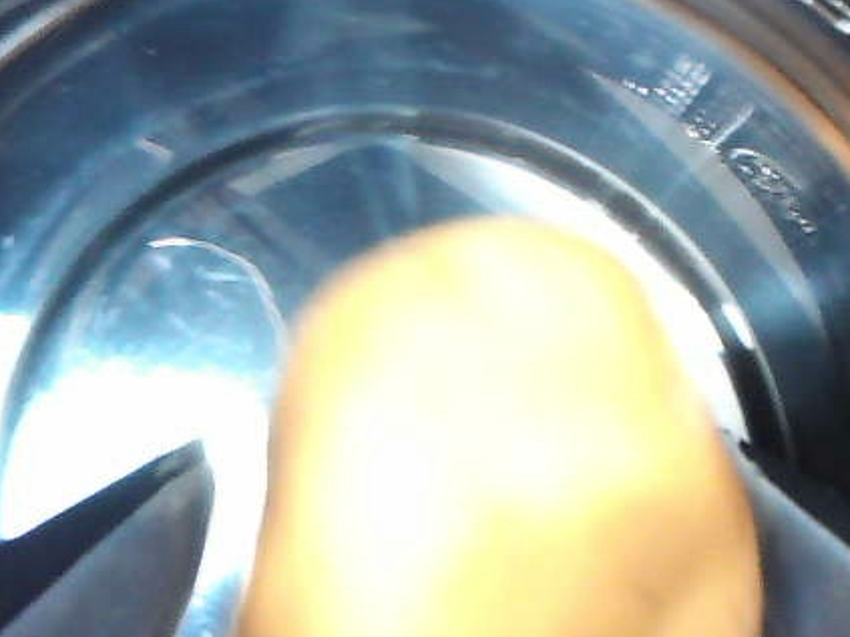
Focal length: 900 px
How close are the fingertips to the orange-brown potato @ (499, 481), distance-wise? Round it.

~2 in.

